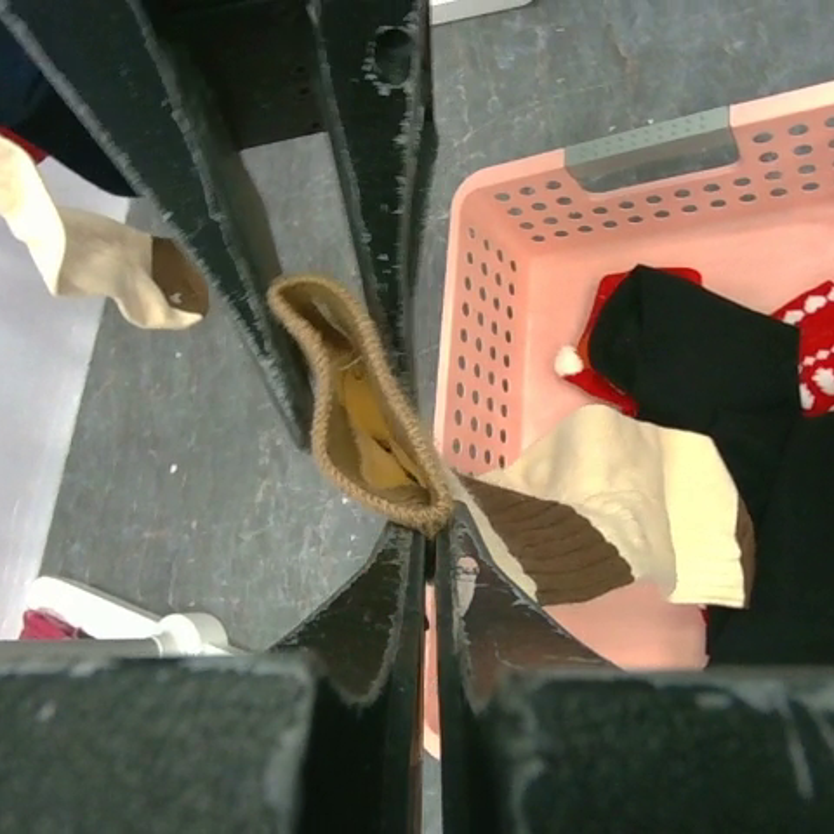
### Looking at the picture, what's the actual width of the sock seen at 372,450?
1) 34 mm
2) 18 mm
2)

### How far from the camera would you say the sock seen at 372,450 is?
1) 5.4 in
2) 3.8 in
1)

